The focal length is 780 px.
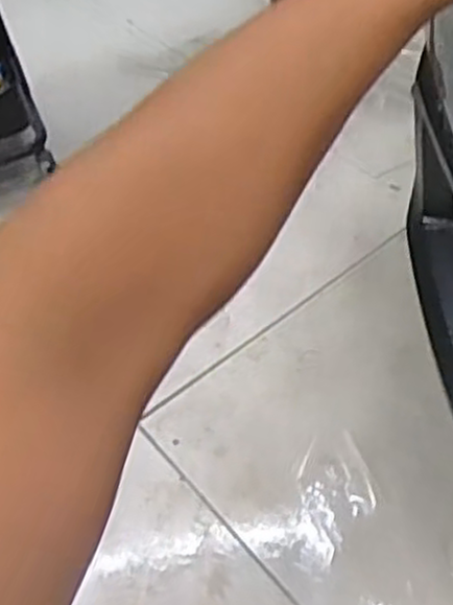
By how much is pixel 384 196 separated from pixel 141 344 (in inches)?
49.80

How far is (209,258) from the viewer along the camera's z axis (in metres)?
0.27

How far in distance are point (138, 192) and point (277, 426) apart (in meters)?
0.90

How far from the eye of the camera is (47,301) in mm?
228

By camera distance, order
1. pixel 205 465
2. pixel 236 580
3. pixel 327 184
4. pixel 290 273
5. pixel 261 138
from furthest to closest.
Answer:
1. pixel 327 184
2. pixel 290 273
3. pixel 205 465
4. pixel 236 580
5. pixel 261 138

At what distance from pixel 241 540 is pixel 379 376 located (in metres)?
0.30

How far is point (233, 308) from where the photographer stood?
1279 millimetres

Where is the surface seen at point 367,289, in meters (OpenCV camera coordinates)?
(0.237, -0.022, 1.288)

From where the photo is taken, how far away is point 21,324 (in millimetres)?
223

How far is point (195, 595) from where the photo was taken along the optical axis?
3.266 ft

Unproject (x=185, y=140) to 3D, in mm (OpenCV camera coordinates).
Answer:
(-13, -53, 253)

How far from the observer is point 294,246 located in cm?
137.3

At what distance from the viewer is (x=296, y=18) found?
0.30 m

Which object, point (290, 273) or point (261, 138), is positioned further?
point (290, 273)

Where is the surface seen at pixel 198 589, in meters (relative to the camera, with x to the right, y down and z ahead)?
(-0.030, 0.347, 0.999)

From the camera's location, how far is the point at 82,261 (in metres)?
0.23

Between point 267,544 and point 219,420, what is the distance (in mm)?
194

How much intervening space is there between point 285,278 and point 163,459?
14.64 inches

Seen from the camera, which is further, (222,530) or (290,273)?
(290,273)

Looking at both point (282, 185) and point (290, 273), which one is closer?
point (282, 185)

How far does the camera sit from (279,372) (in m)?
1.16

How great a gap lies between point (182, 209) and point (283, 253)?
1.11 metres

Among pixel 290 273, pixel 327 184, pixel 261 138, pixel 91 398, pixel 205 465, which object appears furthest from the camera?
pixel 327 184
